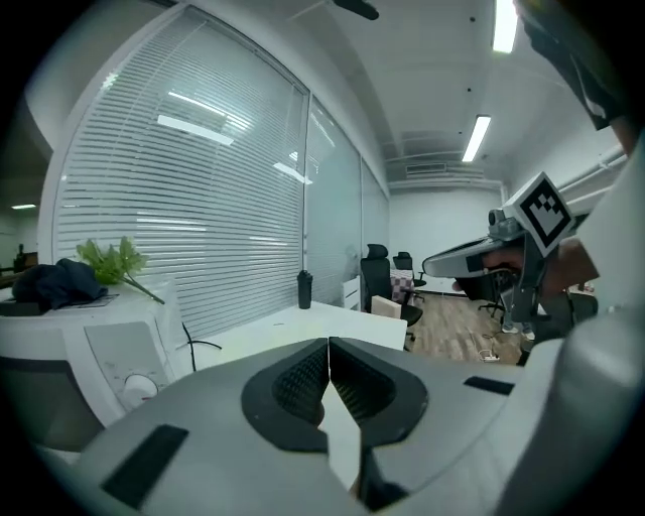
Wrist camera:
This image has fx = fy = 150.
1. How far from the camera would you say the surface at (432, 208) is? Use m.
3.13 m.
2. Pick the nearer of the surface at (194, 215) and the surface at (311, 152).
The surface at (194, 215).
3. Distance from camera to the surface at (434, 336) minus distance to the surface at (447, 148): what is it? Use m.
-0.48 m.
